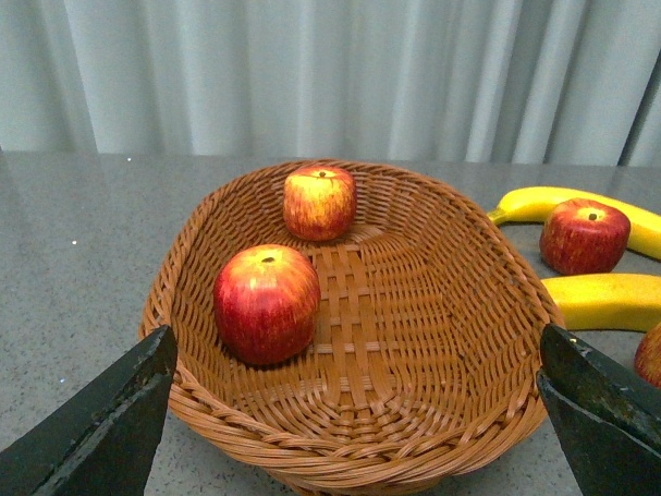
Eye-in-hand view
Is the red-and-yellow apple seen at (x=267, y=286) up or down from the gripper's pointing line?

down

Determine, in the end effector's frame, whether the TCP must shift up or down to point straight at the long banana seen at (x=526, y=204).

down

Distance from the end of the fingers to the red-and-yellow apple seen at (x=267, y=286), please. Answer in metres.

0.159

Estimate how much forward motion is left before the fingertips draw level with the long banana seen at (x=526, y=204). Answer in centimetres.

35.6

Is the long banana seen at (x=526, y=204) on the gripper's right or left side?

right

